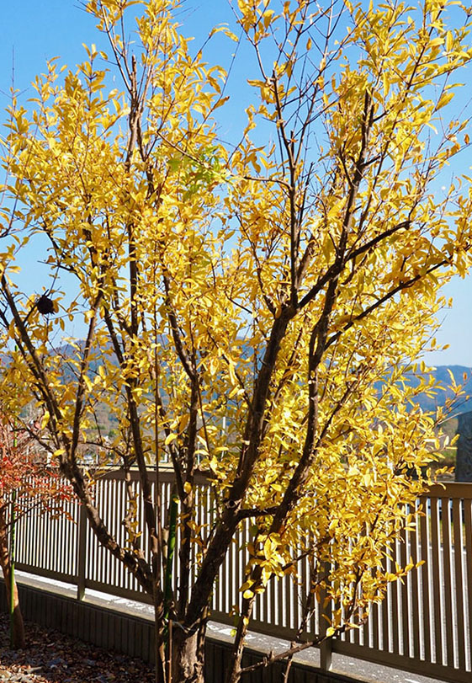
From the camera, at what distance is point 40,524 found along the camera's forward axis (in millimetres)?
6125

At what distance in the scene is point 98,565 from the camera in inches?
203

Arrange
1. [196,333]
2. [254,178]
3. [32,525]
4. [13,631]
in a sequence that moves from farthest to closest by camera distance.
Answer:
[32,525] → [13,631] → [196,333] → [254,178]

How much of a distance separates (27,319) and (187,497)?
0.83 metres

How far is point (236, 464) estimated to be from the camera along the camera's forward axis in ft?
7.86

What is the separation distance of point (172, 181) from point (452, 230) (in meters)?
1.02

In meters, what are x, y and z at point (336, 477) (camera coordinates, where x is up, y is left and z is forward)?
(-0.44, -0.32, 2.17)

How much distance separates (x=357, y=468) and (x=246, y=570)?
52 cm

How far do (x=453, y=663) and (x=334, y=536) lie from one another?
122cm

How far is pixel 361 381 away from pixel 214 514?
2306 millimetres

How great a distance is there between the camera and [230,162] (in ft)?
7.09

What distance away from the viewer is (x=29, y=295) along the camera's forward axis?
7.88 feet

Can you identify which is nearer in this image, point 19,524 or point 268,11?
point 268,11

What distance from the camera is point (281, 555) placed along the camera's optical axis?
84.9 inches

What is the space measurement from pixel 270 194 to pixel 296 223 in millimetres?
255

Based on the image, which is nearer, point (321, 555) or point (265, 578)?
point (265, 578)

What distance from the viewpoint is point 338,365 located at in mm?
2439

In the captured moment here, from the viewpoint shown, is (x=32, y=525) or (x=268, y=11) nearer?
(x=268, y=11)

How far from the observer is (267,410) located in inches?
84.3

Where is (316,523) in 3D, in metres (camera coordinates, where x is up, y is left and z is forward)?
(-0.63, -0.28, 2.32)

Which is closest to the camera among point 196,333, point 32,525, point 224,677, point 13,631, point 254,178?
point 254,178

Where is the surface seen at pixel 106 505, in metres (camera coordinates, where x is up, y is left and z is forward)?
(-1.27, 1.00, 5.23)

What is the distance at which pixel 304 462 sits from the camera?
1.83 metres
